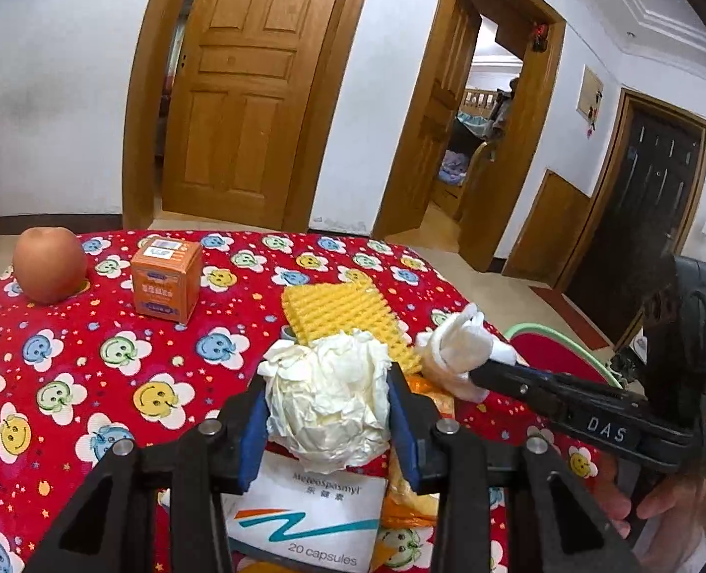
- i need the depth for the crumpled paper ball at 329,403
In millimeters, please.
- The crumpled paper ball at 329,403 sits about 84 mm away.
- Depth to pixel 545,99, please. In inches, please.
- Around 55.8 in.
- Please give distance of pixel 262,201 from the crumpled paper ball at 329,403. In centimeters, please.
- It comes to 168.3 cm.
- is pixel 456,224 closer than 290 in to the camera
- Yes
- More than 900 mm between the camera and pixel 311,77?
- Yes
